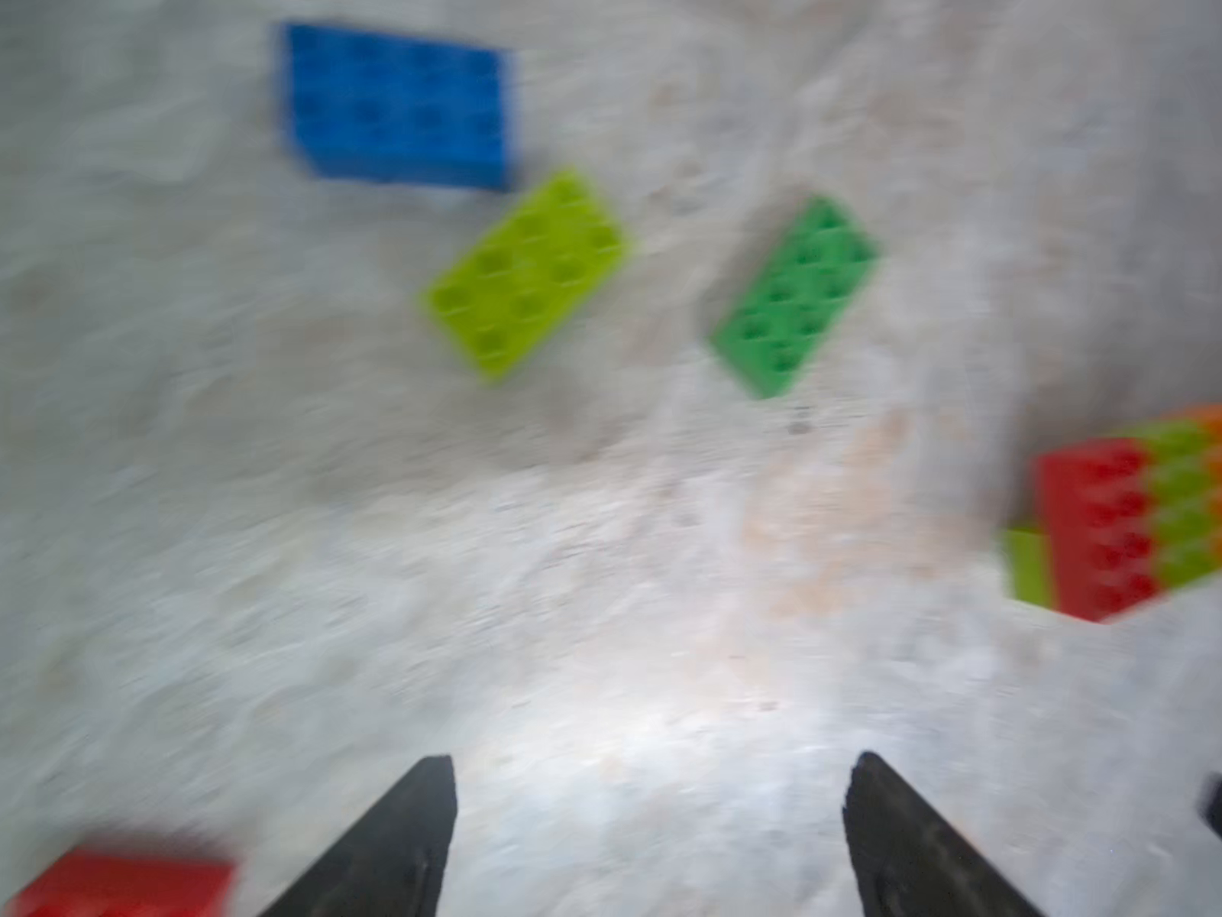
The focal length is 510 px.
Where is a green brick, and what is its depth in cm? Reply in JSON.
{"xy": [771, 332], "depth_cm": 18.1}
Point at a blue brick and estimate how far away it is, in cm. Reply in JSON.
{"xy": [393, 106], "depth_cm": 14.9}
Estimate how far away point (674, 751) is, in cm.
19.9
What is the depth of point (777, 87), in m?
0.197
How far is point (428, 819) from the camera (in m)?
0.082
